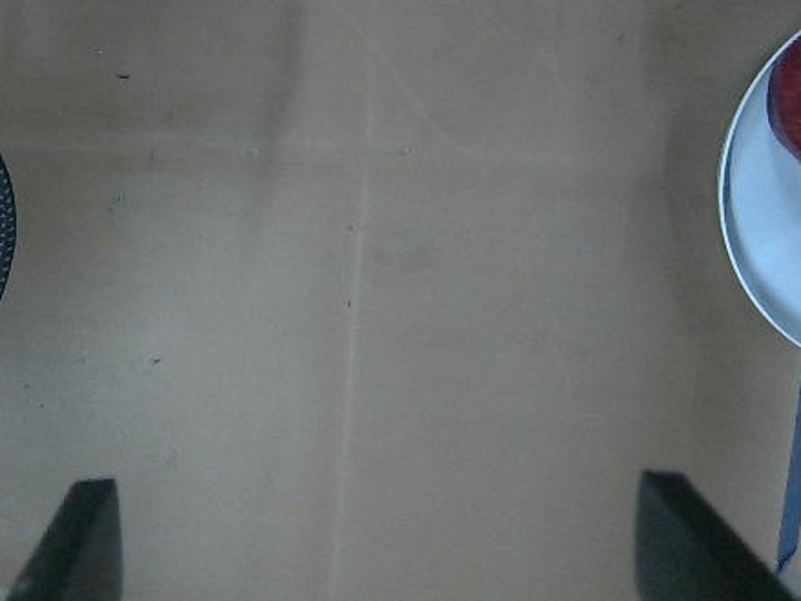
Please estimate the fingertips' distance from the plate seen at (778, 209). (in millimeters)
about 321 mm
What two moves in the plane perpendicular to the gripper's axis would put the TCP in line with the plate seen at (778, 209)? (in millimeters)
207 mm right, 25 mm up
